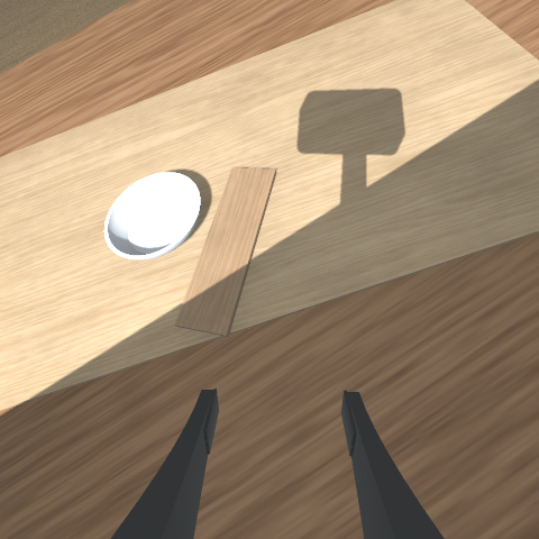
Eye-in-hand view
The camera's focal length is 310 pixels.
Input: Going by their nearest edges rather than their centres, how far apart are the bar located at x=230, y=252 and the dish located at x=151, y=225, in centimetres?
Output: 1
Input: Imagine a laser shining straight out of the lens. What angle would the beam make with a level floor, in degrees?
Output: 61
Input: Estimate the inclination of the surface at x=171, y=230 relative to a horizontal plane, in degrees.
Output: 0
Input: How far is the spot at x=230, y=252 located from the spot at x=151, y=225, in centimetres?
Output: 7
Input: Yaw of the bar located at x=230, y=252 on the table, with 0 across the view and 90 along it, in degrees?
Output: 76
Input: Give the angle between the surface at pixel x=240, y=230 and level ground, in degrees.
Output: 0
